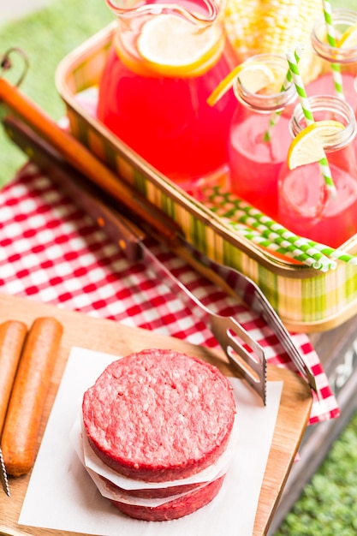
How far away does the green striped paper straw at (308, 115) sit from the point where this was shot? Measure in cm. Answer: Roughly 92.1 cm.
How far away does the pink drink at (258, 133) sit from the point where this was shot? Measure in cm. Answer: Roughly 99.2 cm.
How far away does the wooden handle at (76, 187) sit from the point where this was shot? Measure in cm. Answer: Roughly 109.8 cm.
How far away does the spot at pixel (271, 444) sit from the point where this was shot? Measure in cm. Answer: Roughly 92.5 cm.
